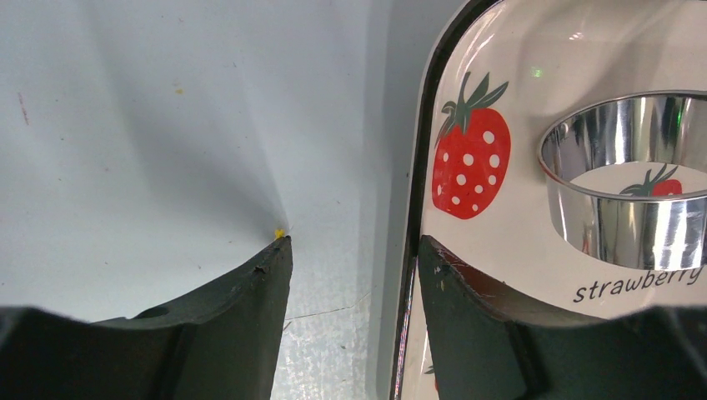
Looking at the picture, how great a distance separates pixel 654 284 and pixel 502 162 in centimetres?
16.7

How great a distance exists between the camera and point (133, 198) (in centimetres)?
12.8

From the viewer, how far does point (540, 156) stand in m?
0.165

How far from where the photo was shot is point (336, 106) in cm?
13.4

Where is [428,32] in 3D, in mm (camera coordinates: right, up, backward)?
(27, 62, -133)

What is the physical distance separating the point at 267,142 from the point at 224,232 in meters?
0.041

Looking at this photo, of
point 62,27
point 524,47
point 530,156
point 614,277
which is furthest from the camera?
point 614,277

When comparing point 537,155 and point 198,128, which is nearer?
point 198,128

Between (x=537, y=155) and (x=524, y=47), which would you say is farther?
(x=537, y=155)

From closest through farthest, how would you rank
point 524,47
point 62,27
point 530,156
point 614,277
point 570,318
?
point 570,318 → point 62,27 → point 524,47 → point 530,156 → point 614,277

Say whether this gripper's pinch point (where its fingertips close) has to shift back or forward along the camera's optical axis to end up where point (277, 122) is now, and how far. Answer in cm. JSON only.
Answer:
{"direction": "back", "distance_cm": 1.8}

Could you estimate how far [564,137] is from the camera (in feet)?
0.541

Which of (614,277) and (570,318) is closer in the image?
(570,318)

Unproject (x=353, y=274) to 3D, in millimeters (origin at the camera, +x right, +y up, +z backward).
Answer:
(-1, -35, -169)

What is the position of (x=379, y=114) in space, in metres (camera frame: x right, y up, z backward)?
(0.009, 0.034, -0.141)

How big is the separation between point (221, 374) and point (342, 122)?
9.5cm

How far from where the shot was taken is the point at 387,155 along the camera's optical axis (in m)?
0.148

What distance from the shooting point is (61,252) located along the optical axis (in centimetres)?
12.8

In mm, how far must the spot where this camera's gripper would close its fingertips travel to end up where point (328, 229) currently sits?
14

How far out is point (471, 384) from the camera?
0.259 ft

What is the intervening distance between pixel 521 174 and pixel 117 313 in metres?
0.185

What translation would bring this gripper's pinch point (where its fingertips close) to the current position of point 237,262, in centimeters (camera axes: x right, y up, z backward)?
(-4.8, -0.7, 0.0)

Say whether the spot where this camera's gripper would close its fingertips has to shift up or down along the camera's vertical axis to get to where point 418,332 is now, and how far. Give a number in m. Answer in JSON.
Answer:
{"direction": "down", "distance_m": 0.051}

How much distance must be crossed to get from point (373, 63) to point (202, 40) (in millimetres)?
58

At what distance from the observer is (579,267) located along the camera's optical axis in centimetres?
20.7

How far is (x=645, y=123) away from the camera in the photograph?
0.161m
